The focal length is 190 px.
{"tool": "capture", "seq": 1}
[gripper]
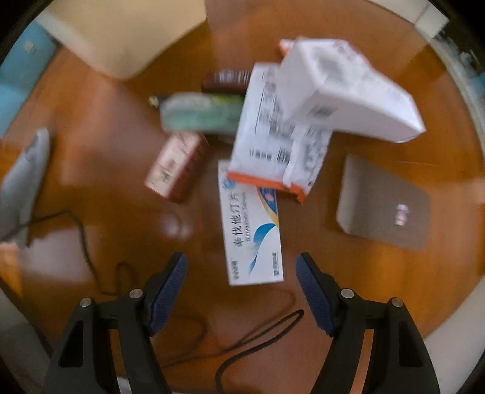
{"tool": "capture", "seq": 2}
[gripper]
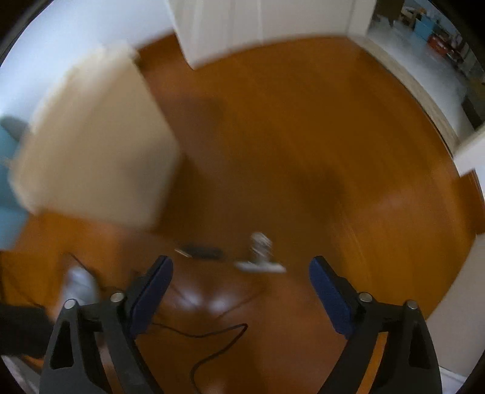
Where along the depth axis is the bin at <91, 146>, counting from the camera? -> Roughly 141 millimeters.
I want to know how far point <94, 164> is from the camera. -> 155 millimeters.
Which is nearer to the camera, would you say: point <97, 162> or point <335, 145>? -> Point <97, 162> is closest.
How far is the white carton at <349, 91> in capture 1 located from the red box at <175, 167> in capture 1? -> approx 134 millimeters
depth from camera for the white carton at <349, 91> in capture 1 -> I'd estimate 75 millimeters.
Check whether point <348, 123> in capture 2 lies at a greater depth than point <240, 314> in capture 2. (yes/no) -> yes
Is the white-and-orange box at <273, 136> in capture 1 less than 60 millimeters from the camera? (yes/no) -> no
